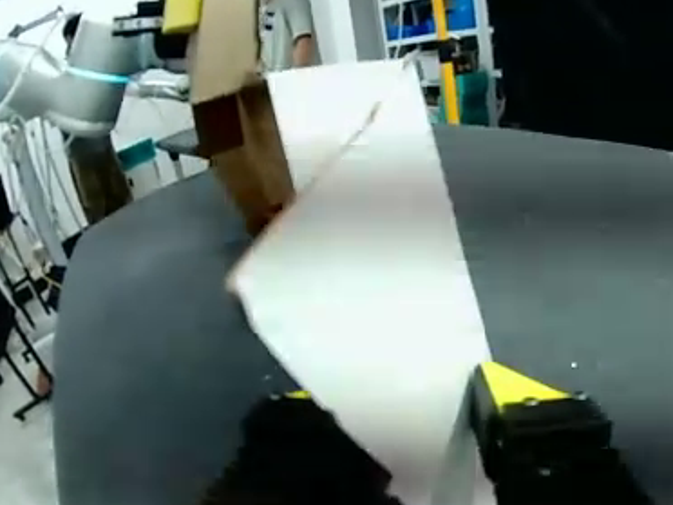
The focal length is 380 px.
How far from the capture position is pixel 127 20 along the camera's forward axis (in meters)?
0.226

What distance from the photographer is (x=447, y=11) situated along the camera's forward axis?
8.209 feet

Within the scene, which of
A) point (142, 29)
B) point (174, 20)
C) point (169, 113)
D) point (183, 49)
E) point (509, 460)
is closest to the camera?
point (509, 460)

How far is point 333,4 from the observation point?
309.4 cm

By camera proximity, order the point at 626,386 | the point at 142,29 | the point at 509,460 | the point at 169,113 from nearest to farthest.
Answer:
the point at 509,460, the point at 626,386, the point at 142,29, the point at 169,113

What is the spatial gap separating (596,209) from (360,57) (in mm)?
3468

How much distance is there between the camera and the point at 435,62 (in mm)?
2702

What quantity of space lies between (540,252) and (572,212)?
0.076 metres

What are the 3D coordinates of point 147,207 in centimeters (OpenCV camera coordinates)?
(-34.5, -7.1, 61.9)

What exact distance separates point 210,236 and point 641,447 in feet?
1.380

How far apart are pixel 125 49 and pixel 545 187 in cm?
53.2

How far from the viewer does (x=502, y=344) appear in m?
0.179

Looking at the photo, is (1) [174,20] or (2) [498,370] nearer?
(2) [498,370]

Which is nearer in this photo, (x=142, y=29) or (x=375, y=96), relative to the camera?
(x=375, y=96)

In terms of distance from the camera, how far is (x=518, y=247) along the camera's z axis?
0.831 ft

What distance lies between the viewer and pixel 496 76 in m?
2.417

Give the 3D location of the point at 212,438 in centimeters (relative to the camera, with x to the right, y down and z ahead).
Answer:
(-6.7, 9.4, 17.0)

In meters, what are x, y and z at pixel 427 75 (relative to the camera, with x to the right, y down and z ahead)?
(0.720, -1.487, 2.860)

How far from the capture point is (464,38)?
2.565m

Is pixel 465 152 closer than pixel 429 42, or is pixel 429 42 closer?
pixel 465 152

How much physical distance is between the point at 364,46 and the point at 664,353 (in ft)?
12.063

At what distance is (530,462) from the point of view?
6.1 cm

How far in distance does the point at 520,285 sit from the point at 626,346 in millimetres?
82
